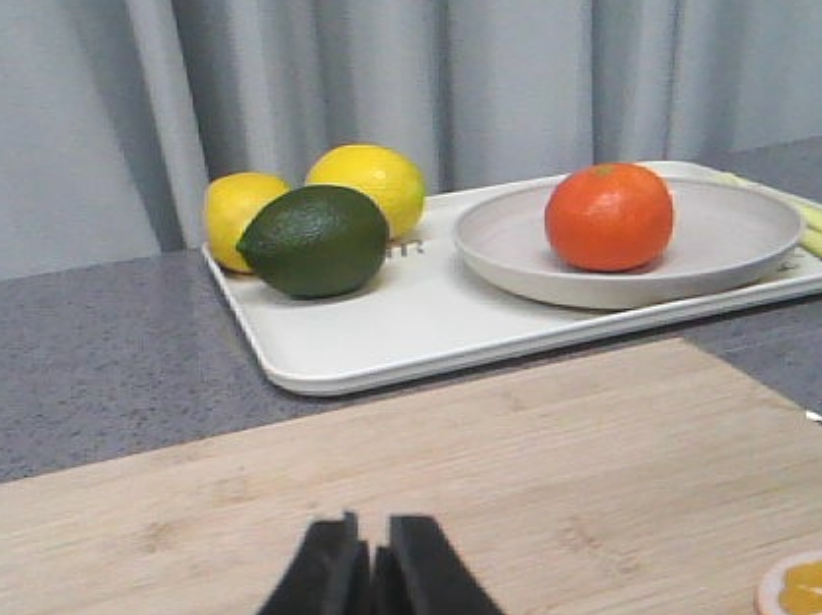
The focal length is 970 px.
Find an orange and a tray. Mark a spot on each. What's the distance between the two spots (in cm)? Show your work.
Orange: pixel (606, 217), depth ≈ 52.6 cm
Tray: pixel (392, 333), depth ≈ 50.9 cm
Difference in the image plane ≈ 13.3 cm
Depth difference = 52.6 - 50.9 = 1.7 cm
Straight-line distance = √(difference in the image plane² + depth difference²) = √(13.3² + 1.7²) = 13.4 cm
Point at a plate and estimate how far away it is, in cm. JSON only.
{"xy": [726, 242], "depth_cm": 59.1}
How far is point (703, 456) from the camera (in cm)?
35.3
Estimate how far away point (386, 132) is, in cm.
71.6
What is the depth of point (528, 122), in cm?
74.9
